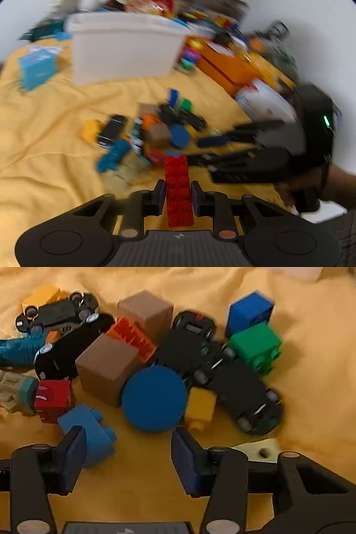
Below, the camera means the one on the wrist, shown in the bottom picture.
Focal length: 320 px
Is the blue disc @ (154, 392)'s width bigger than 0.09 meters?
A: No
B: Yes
A
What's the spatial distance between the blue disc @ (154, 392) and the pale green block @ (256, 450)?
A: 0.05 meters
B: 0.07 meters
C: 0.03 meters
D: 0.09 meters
B
